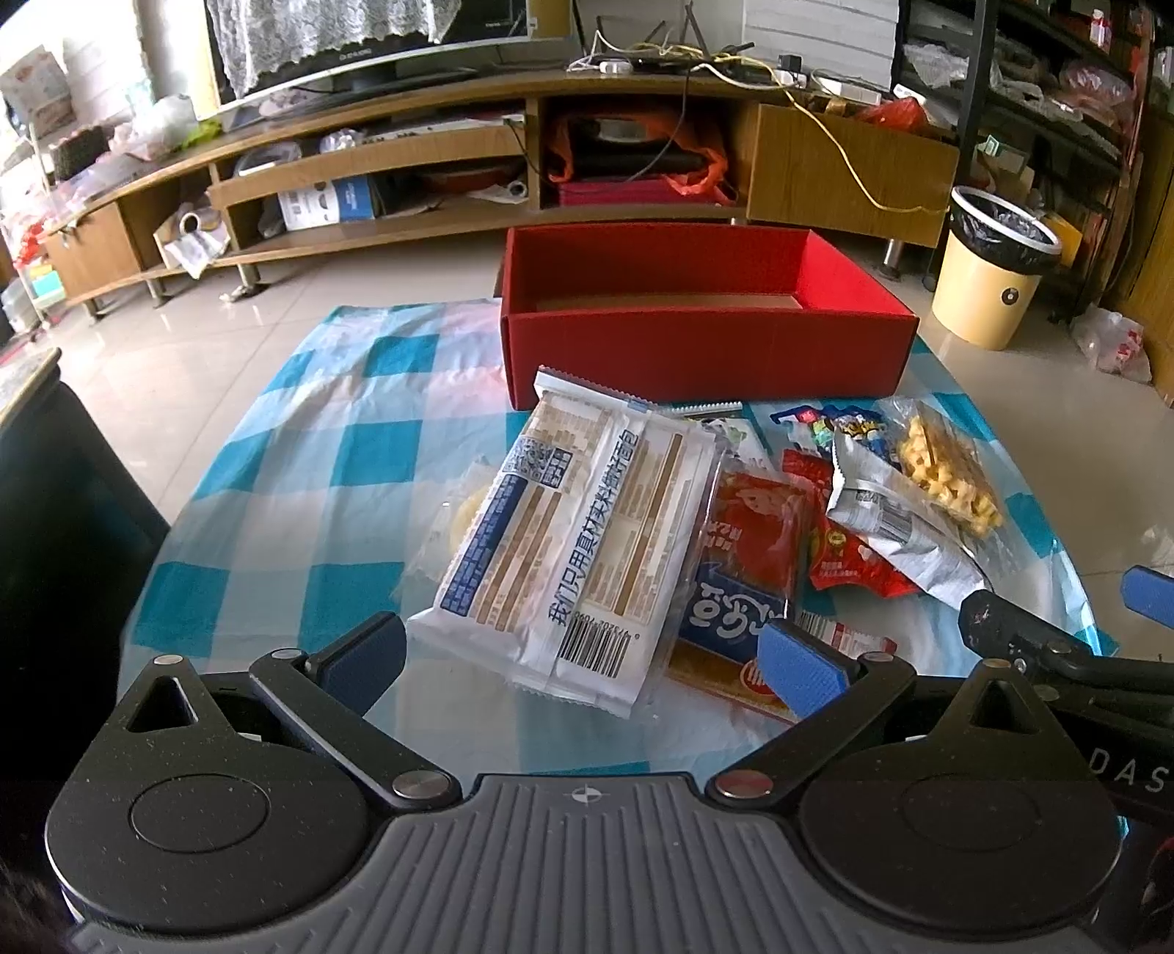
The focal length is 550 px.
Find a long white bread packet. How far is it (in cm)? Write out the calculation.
Location: (571, 536)
Opposite edges: (485, 497), (687, 594)
Apparent size = √((687 − 485)² + (594 − 497)²) = 224 px
Actual size ≈ 9.1 cm
Depth = focal length × actual size / apparent size = 550 × 9.1 / 224 = 22.3 cm
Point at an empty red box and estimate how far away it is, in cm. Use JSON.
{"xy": [704, 322], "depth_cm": 31.3}
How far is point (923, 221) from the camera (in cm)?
82.6
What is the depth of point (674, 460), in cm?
24.1
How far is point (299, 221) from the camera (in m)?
0.977
